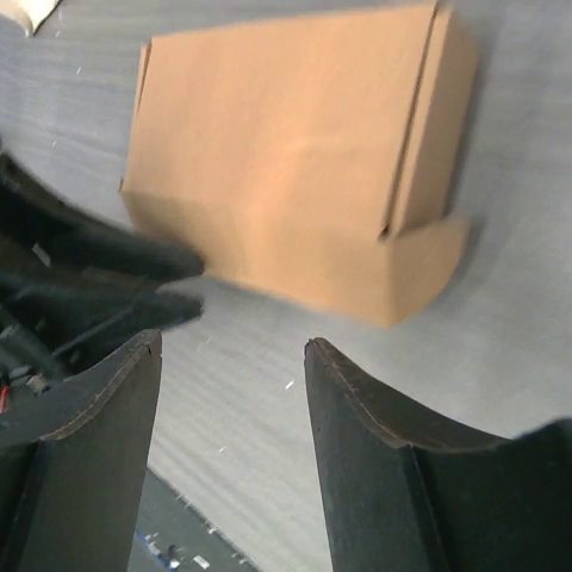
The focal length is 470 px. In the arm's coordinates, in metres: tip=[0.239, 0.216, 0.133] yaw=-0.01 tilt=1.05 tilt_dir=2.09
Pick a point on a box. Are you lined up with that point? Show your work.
Box: pixel (294, 140)
Going straight down, the gripper lands at: (349, 322)
Gap right in the picture ≈ -0.019 m
Gap up in the picture ≈ 0.081 m
Picture right, in the arm's axes = (cos(yaw), sin(yaw)) = (cos(-0.01), sin(-0.01)) = (1.000, -0.010)
Picture up, in the arm's axes = (-sin(yaw), cos(yaw)) = (0.010, 1.000)
Move = gap right × picture right + gap up × picture up = -0.019 × (1.000, -0.010) + 0.081 × (0.010, 1.000) = (-0.018, 0.081) m
Target = tip + move = (0.239, 0.216) + (-0.018, 0.081) = (0.221, 0.297) m
Length of the move = √((-0.018)² + 0.081²) = 0.083 m
Lined up (within 0.02 m)? 0.083 ≥ 0.02, so no
